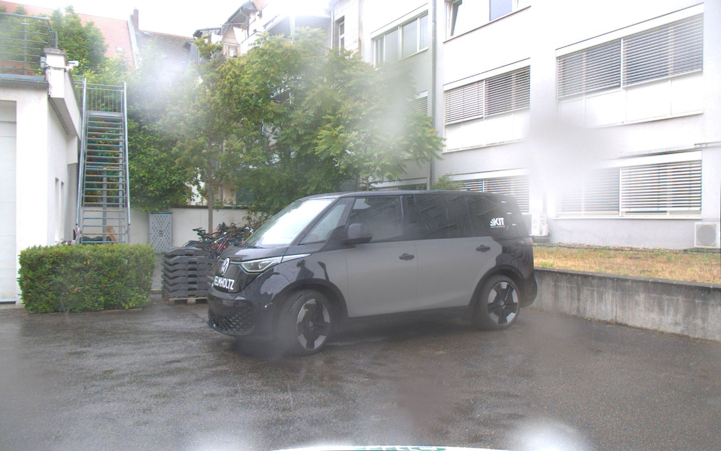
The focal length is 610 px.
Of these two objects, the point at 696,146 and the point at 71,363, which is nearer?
the point at 71,363

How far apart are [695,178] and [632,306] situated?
648 cm

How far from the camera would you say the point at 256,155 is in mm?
18773

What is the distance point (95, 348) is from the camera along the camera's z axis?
979 cm

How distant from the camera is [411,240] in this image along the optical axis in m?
7.74

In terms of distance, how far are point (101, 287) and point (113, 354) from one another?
1071 mm

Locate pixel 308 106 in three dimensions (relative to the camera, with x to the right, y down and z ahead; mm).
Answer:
(-1819, -3478, 19201)

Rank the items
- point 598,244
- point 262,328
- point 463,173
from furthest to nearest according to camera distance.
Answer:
1. point 463,173
2. point 598,244
3. point 262,328

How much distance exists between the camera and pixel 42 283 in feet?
31.6

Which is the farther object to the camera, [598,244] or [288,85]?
[288,85]

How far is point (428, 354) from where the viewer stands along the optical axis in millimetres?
7428

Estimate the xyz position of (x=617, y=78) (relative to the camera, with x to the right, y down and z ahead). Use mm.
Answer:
(6337, -3444, 15322)

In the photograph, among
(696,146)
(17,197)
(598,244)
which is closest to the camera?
(17,197)

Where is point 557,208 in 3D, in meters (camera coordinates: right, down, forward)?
(5.37, -0.36, 17.06)

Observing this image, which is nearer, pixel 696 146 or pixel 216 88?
pixel 696 146

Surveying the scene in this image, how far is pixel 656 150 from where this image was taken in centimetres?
1421

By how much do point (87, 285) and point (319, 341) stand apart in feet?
16.2

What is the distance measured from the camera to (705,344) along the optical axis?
743 cm

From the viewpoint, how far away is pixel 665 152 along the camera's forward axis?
46.3 feet

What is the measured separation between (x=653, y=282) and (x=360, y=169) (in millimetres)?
10880

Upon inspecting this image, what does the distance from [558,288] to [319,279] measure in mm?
4577

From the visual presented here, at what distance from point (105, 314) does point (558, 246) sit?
35.7 ft

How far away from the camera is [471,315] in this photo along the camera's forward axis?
8238 mm
